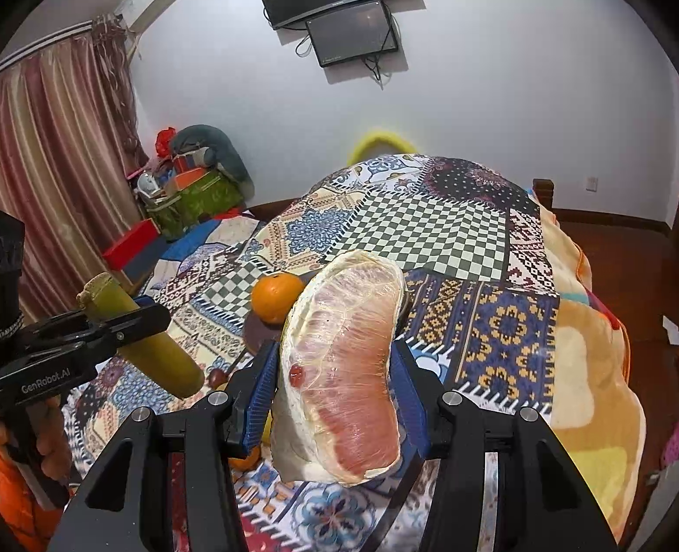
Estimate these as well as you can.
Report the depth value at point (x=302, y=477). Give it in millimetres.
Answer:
85 millimetres.
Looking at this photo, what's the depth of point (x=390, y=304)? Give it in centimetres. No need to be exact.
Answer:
13 centimetres.
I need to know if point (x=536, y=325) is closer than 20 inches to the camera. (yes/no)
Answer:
Yes.
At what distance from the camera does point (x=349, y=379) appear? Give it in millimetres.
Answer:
102 millimetres.
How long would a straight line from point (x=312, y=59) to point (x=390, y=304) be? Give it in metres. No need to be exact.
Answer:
1.46 metres.
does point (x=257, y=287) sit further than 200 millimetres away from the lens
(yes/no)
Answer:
Yes.
